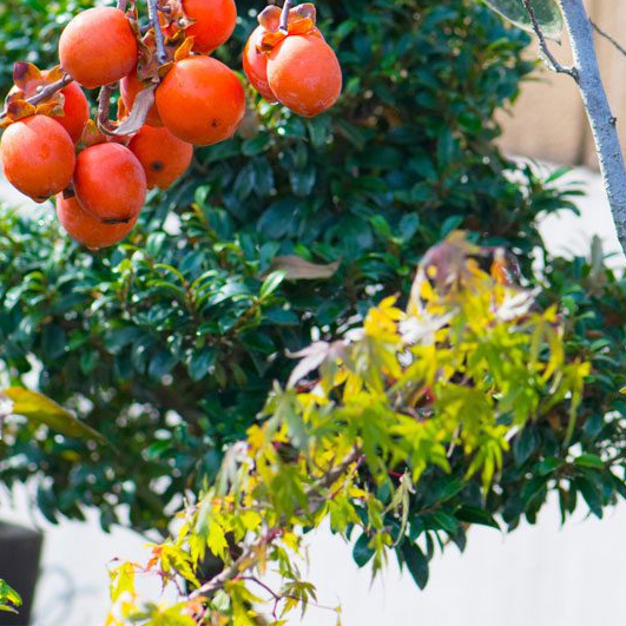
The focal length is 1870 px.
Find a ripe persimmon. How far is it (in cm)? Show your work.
Pixel: (201, 100)
Opposite edges: (175, 63), (228, 137)
Span in the image = sqrt((228 - 175)**2 + (137 - 63)**2) = 91 px
Real span ~ 4.1 cm
Distance = focal length * real span / span in the image = 1870 * 4.1 / 91 = 84.3 cm
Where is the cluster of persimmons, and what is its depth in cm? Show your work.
Pixel: (150, 100)
Opposite edges: (6, 173), (313, 18)
Span in the image = sqrt((313 - 6)**2 + (173 - 18)**2) = 344 px
Real span ~ 15.8 cm
Distance = focal length * real span / span in the image = 1870 * 15.8 / 344 = 85.9 cm
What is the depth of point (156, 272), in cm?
119.8
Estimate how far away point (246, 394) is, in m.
1.221
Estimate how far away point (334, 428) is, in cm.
79.1
